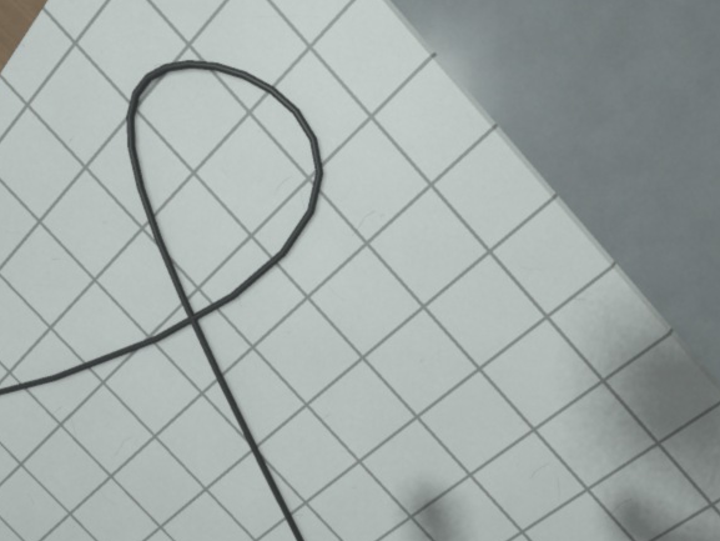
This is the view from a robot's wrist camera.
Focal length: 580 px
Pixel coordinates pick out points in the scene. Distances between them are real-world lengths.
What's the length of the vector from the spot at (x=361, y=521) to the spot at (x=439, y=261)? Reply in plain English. The distance from the spot at (x=361, y=521) to the spot at (x=439, y=261) is 119 millimetres.
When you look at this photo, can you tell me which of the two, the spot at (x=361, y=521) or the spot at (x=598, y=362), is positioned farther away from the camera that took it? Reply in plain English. Between the spot at (x=361, y=521) and the spot at (x=598, y=362), the more distant from the lens is the spot at (x=361, y=521).
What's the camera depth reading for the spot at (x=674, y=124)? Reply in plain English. Relative to the camera, the spot at (x=674, y=124) sits at a depth of 909 millimetres.
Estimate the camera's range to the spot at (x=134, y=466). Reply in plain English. The range from the camera to the spot at (x=134, y=466) is 262 millimetres.
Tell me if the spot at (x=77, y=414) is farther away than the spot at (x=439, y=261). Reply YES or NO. YES.
